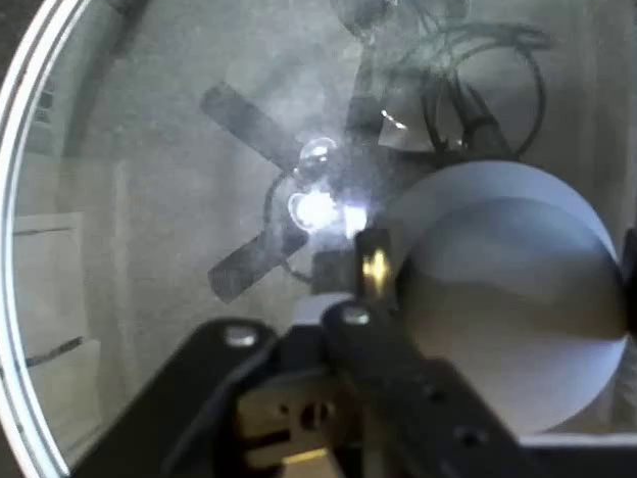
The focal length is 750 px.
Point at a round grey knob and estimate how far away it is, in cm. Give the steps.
Location: (518, 317)
Edges: (439, 170), (585, 408)
Size in the image = sqrt((585 - 439)^2 + (408 - 170)^2) = 279 px
Real size: about 6.2 cm
Distance from the camera = focal length * real size / size in the image = 750 * 6.2 / 279 = 16.7 cm
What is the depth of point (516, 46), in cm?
22.7
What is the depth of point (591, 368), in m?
0.160
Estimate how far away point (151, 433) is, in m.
0.095
